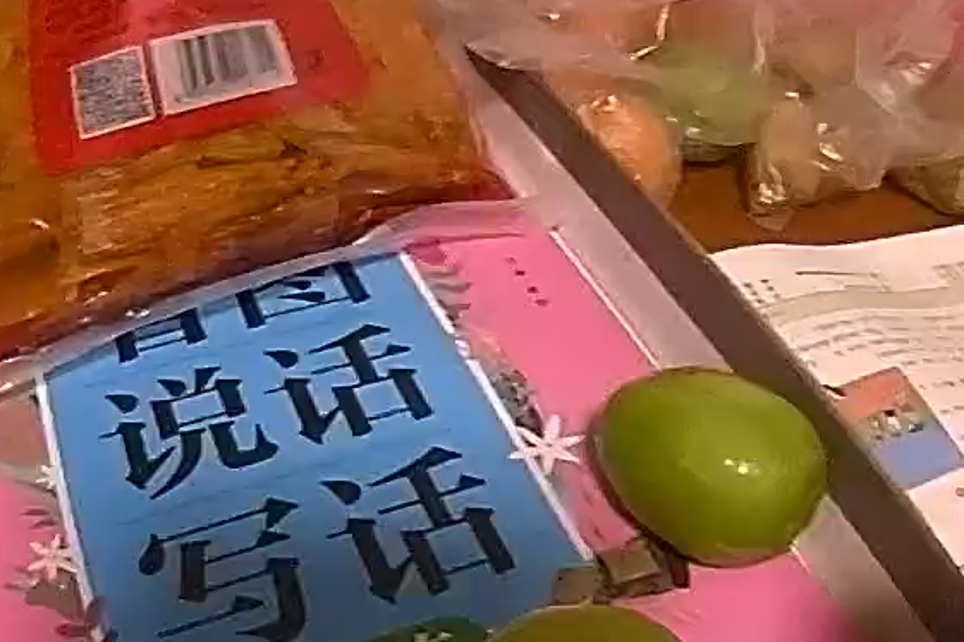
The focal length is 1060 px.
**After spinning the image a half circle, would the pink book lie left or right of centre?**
right

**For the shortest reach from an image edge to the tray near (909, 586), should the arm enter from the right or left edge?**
right

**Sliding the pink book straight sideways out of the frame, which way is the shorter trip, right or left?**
left

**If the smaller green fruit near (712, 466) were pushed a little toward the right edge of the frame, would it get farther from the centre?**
yes

